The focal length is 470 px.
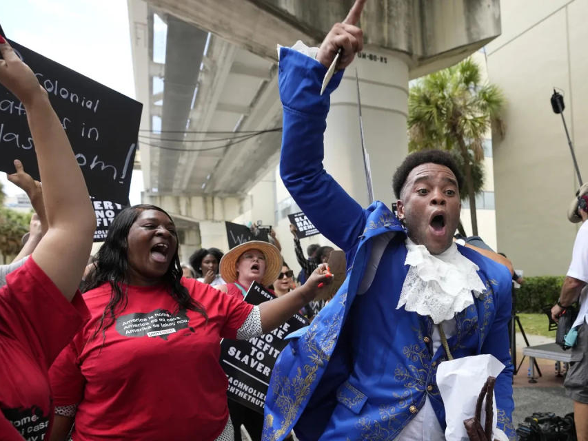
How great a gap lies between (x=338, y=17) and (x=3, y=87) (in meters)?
5.94

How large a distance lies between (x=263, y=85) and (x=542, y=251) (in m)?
8.68

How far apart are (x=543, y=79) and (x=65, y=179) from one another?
539 inches

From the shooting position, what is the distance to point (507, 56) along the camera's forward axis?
1347 centimetres

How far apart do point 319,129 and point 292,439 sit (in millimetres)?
3375

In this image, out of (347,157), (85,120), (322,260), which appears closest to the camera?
(85,120)

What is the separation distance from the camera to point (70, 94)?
2884 mm

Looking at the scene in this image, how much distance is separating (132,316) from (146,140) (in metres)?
13.5

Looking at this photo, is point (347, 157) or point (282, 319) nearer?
point (282, 319)

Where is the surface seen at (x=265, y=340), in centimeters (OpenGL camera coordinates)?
(-20, -84, -328)

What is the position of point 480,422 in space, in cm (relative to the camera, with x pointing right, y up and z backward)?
(58, -62, -143)

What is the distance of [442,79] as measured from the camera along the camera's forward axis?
47.2ft

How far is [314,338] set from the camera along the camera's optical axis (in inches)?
66.7

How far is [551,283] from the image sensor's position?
1191 cm

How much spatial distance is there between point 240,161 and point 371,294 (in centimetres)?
1658

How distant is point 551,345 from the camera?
557 centimetres

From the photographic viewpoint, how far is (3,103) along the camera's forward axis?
2.52m

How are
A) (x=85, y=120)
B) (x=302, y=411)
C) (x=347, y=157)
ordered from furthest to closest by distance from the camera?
(x=347, y=157) → (x=85, y=120) → (x=302, y=411)

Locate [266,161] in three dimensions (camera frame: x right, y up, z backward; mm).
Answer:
(-1072, 2301, -18224)

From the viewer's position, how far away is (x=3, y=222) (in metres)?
30.1

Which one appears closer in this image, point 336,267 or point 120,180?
point 336,267

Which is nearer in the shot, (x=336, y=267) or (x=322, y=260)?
(x=336, y=267)

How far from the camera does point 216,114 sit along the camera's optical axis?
41.4ft
